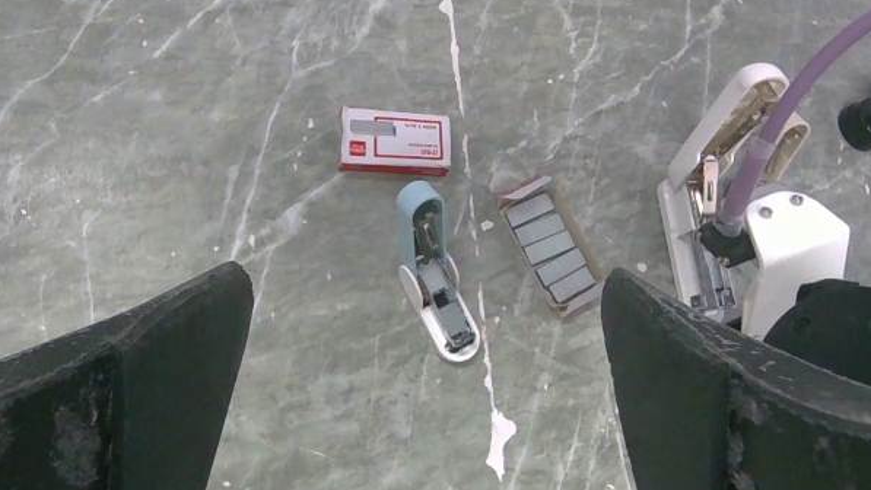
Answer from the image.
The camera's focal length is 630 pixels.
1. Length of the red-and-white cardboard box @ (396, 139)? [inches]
I'd say 2.6 in.
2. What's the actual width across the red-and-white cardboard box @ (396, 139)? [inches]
Maybe 1.5 in.
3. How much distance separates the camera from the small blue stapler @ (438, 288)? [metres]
0.368 m.
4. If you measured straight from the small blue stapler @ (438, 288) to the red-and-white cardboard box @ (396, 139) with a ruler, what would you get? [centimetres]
Estimated: 9.6 cm.
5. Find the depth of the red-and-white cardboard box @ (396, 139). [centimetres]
39.1 cm from the camera.
